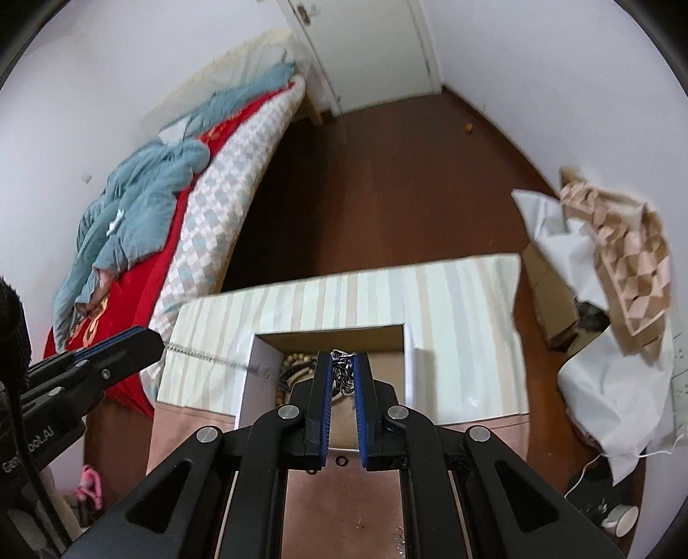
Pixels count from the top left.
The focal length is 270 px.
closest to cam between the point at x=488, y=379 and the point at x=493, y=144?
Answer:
the point at x=488, y=379
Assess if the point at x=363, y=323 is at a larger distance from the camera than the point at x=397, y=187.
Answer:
no
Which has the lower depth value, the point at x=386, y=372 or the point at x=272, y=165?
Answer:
the point at x=386, y=372
